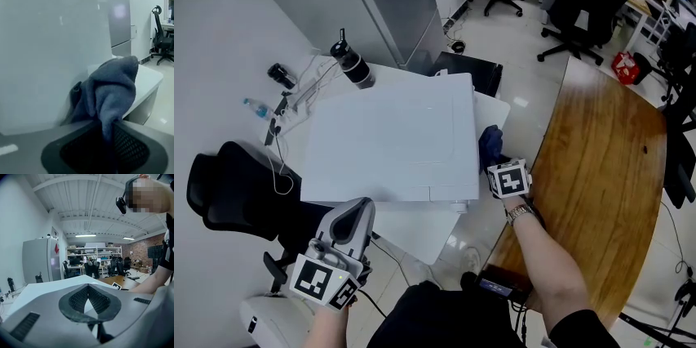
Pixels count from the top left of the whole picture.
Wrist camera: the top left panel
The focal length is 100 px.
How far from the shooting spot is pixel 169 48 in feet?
3.879

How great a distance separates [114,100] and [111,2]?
0.818 meters

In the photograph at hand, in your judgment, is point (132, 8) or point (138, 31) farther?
point (138, 31)

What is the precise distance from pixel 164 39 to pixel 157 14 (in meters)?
0.475

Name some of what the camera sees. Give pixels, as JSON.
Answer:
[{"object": "cloth", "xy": [109, 87]}]

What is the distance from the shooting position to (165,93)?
99.4 centimetres

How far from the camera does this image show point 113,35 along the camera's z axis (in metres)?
0.708

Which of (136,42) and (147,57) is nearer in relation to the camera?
(136,42)

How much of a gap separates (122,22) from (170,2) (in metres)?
2.477

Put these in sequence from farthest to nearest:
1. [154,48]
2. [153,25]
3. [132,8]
1. [154,48]
2. [153,25]
3. [132,8]

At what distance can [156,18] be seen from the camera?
108.2 cm

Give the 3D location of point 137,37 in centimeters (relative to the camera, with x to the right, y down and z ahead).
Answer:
(81.8, -80.4, 129.4)

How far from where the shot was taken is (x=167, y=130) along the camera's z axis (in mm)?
701

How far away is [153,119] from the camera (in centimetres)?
84.1

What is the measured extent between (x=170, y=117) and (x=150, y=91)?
97.8 centimetres

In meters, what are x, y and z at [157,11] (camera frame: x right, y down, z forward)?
(1.233, -1.364, 1.107)

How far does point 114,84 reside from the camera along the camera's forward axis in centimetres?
10.5

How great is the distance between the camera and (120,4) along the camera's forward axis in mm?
601
